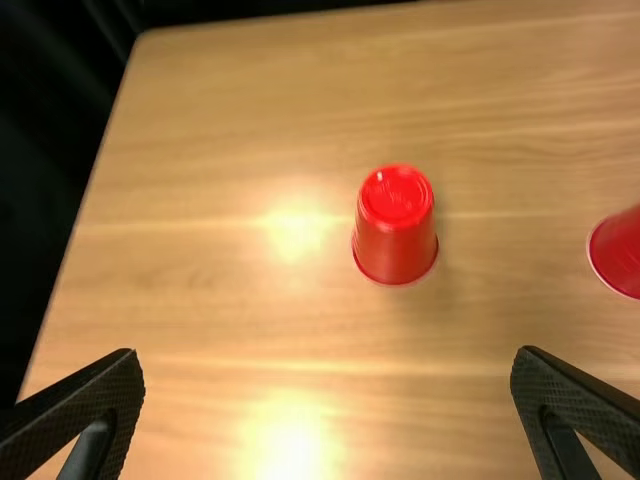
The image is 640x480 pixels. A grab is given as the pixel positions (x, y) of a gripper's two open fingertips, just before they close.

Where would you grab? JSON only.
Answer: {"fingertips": [[346, 218], [443, 225]]}

